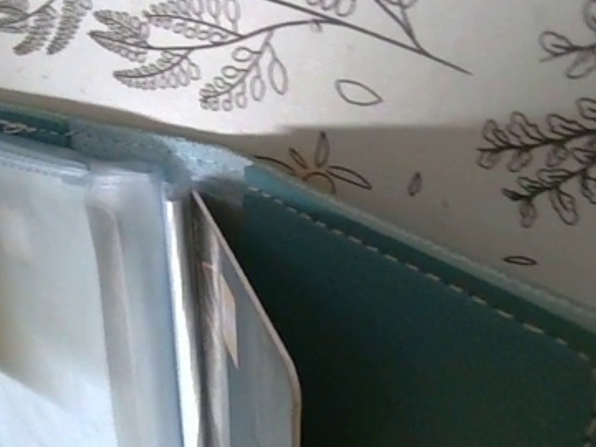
What's the distance from my viewpoint to the surface at (17, 131)? In centimetres, please.
12.4 centimeters
does the surface at (60, 267) sit closer to the lens than the surface at (432, 62) does
No
Does the surface at (110, 388) lie farther from the camera than the surface at (418, 229)?
Yes
